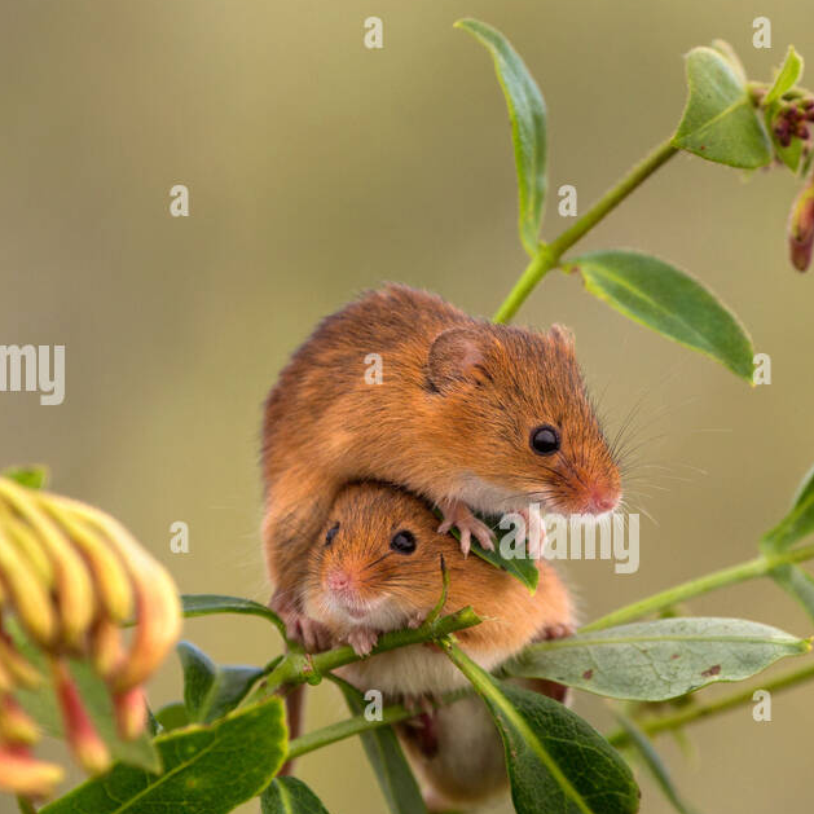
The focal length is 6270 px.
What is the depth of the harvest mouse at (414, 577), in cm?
55.2
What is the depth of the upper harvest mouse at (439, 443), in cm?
56.4
